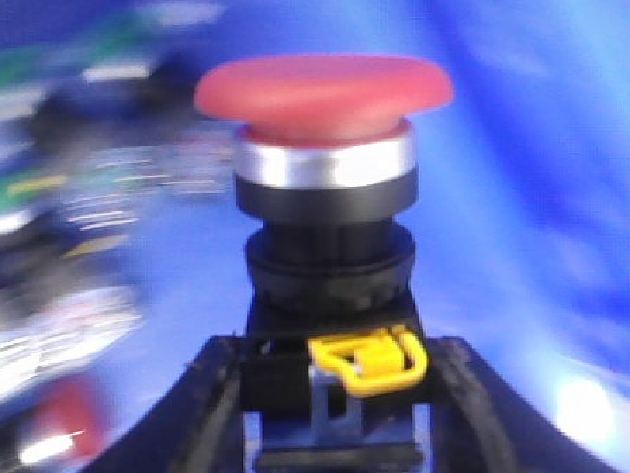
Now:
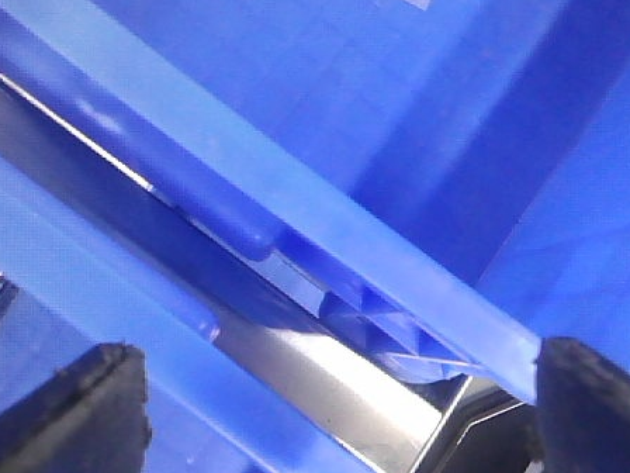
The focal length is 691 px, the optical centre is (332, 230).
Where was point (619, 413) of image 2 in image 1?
on the gripper
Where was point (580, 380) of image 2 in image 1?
on the gripper
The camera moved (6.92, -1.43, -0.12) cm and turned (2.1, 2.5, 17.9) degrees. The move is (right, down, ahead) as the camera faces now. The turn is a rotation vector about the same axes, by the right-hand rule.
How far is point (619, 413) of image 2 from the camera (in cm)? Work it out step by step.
In image 1: it moves with the camera, so can't triangulate
Depth by eye: about 8.8 cm
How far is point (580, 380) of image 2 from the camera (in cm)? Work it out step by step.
In image 1: it moves with the camera, so can't triangulate
Depth by eye: about 9.8 cm
